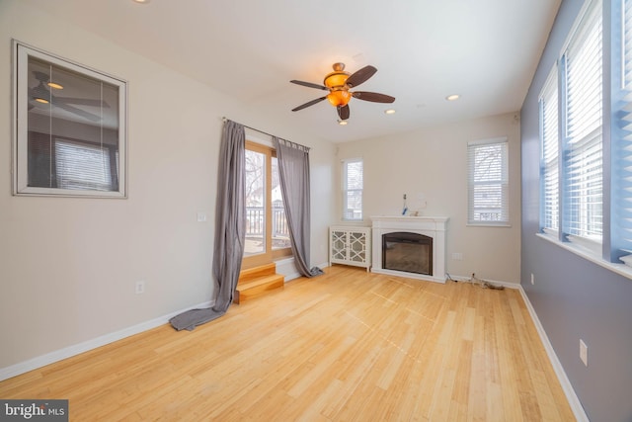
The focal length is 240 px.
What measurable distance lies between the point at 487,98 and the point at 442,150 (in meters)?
1.13

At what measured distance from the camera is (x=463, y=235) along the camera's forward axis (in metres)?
4.15

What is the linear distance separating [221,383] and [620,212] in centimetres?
243

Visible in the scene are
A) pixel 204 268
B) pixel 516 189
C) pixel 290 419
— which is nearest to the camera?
pixel 290 419

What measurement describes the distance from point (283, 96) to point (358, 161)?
2499 millimetres

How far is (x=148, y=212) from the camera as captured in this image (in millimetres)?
2502

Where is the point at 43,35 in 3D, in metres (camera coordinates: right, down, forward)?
(-2.14, -1.38, 1.92)

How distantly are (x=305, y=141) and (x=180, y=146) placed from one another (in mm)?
2371

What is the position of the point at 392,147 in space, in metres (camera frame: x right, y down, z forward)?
(1.52, -1.25, 4.82)

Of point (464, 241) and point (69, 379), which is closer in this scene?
point (69, 379)

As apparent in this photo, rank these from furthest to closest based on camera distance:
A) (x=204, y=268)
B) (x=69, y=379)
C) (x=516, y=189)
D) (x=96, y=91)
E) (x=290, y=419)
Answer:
(x=516, y=189)
(x=204, y=268)
(x=96, y=91)
(x=69, y=379)
(x=290, y=419)

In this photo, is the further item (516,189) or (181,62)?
(516,189)

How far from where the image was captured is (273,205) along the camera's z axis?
422 centimetres

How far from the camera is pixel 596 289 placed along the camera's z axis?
4.11 feet

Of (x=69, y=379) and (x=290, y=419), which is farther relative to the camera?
(x=69, y=379)

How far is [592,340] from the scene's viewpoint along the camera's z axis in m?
1.29

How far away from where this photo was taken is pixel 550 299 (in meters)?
2.09

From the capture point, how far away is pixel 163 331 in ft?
8.04

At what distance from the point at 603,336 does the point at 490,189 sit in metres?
3.29

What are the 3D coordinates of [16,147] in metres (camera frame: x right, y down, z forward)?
(-2.21, -0.47, 1.79)

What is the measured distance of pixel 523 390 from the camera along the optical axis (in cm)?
164

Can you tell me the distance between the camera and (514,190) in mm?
3734

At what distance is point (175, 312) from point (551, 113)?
424 cm
